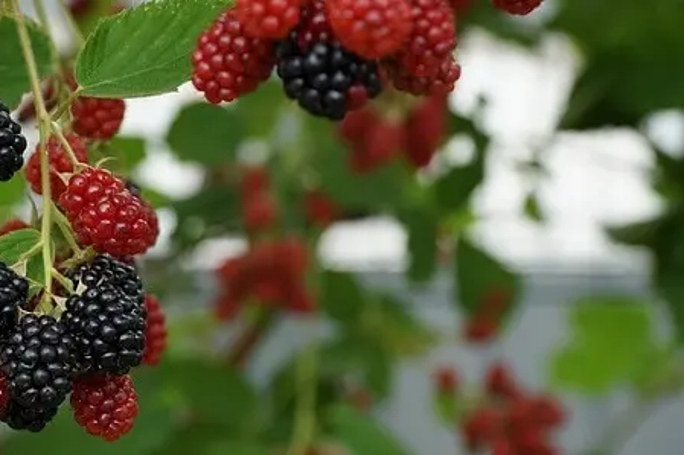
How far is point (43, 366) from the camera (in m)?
0.644
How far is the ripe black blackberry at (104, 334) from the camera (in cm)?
65.2
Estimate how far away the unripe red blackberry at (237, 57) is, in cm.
68.4
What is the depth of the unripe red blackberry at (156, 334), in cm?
72.9
